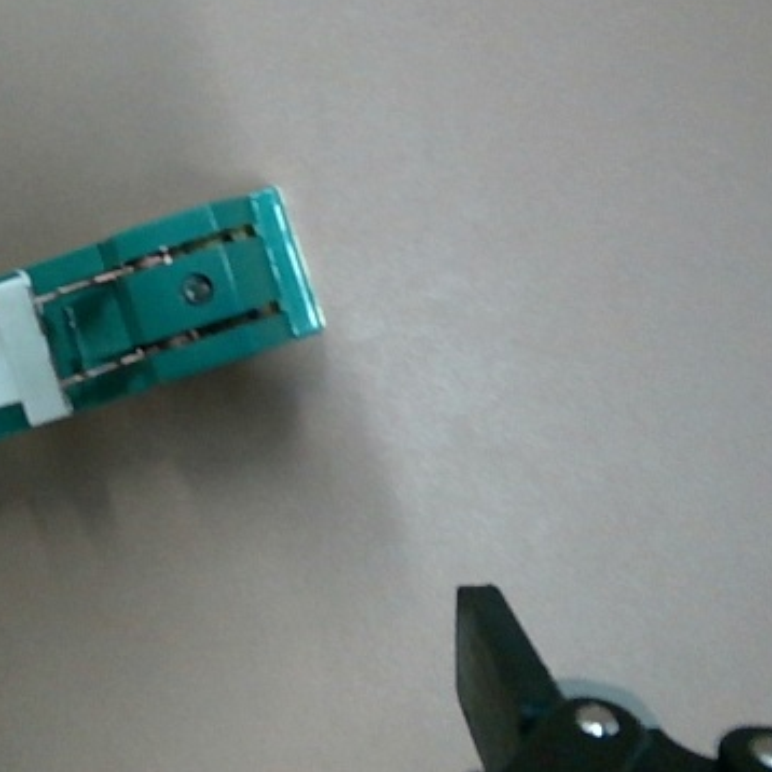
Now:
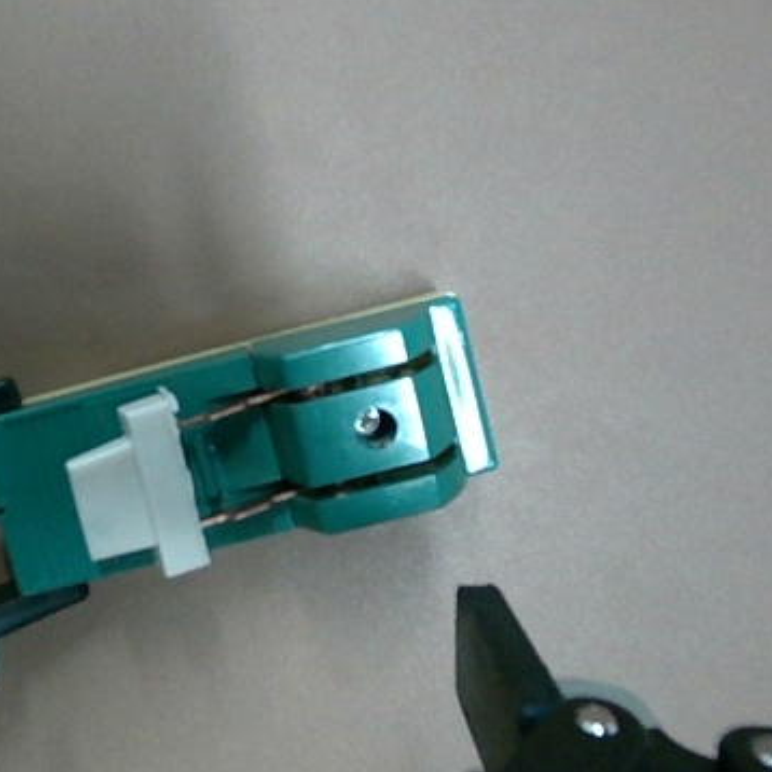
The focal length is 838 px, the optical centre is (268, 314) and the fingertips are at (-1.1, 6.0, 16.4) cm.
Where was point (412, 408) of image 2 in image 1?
[226, 271]
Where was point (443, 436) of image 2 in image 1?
[258, 295]
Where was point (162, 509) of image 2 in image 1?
[23, 369]
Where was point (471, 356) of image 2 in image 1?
[293, 238]
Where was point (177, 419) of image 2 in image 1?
[31, 293]
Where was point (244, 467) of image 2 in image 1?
[100, 338]
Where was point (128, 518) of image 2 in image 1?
out of view
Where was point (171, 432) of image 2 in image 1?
[26, 304]
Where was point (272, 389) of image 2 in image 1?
[114, 266]
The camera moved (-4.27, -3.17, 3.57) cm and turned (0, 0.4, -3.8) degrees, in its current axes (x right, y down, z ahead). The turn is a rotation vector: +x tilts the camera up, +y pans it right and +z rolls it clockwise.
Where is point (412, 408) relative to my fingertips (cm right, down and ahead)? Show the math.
Same point in image 1: (226, 271)
Lens distortion: small
Without the rotation = (226, 271) rotated by (0, -0.4, 3.8) degrees = (223, 268)
Disparity in x = 223 − 412 = -189 px
Pixels from centre = 223 − 268 = -45 px
Depth = (focal length × move right − pixels from centre × move ahead) / disparity = (838 × (-4.27) − (-45) × 3.57) / (-189) = (-3578.26 − (-160.65)) / (-189) = -3417.61 / (-189) = 18.1 cm
Right of the camera = (x − centre x) × depth / focal length = (412 − 268) × 18.1 / 838 = 3.1 cm
Down from the camera = (y − centre y) × depth / focal length = (408 − 314) × 18.1 / 838 = 2.0 cm
From the fingertips = (right, down, depth) − fingertips = (3.1, 2.0, 18.1) − (-1.1, 6.0, 16.4) = (4.2, -4.0, 1.7) cm
Would the fingertips close on that exact spot? no
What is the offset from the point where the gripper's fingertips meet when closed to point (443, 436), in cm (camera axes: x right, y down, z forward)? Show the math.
Same point in image 1: (258, 295)
Lens distortion: small
Without the rotation = (258, 295) rotated by (0, -0.4, 3.8) degrees = (253, 294)
Disparity in x = 253 − 443 = -190 px
Pixels from centre = 253 − 268 = -15 px
Depth = (focal length × move right − pixels from centre × move ahead) / disparity = (838 × (-4.27) − (-15) × 3.57) / (-190) = (-3578.26 − (-53.55)) / (-190) = -3524.71 / (-190) = 18.6 cm
Right of the camera = (x − centre x) × depth / focal length = (443 − 268) × 18.6 / 838 = 3.9 cm
Down from the camera = (y − centre y) × depth / focal length = (436 − 314) × 18.6 / 838 = 2.7 cm
From the fingertips = (right, down, depth) − fingertips = (3.9, 2.7, 18.6) − (-1.1, 6.0, 16.4) = (5.0, -3.3, 2.2) cm
Would the fingertips close on that exact spot? no
